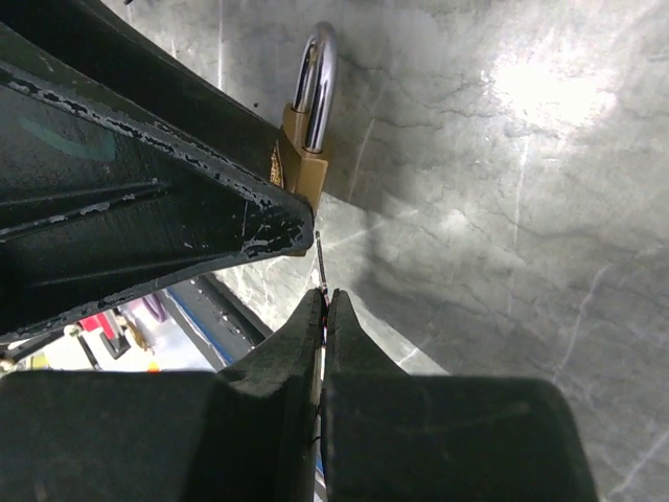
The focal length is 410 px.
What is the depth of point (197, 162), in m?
0.09
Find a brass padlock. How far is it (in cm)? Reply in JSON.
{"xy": [300, 157], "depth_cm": 10.1}
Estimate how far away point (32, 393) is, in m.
0.03
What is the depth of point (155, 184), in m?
0.09
